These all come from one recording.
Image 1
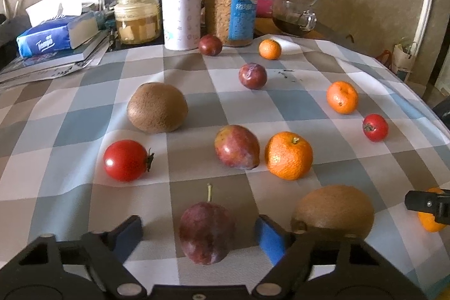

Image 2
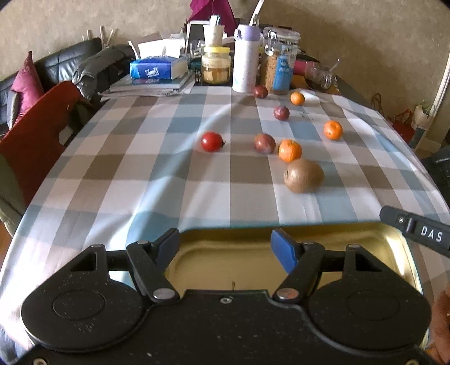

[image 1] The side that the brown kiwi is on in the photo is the left.
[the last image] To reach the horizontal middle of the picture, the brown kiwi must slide left.
